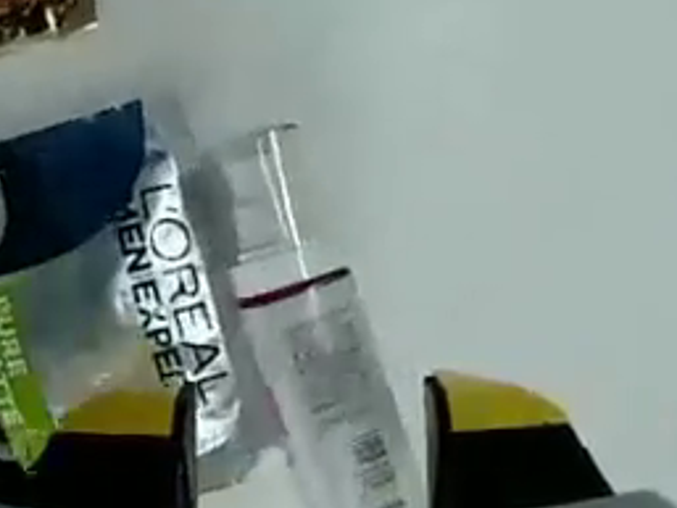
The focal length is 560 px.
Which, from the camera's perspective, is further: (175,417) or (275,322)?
(275,322)

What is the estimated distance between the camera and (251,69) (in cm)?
16.0

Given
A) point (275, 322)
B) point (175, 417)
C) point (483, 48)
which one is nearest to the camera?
point (175, 417)

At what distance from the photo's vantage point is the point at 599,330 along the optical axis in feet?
0.591

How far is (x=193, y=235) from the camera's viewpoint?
0.154 metres

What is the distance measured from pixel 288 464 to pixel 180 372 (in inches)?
1.65

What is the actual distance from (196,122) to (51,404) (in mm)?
94

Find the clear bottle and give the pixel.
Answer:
(314,372)

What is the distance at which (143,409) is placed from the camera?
98 mm

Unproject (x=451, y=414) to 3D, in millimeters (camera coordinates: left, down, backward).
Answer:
(-20, 29, -96)

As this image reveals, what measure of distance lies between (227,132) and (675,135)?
174 mm

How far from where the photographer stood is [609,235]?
0.183 meters

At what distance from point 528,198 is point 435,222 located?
0.034m

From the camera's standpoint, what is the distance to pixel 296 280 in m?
0.133

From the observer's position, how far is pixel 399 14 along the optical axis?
171 mm

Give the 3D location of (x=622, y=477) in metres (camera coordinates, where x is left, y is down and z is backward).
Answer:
(-0.107, 0.091, -0.181)

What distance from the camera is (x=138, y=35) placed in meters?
0.153

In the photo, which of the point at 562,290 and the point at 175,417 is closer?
the point at 175,417
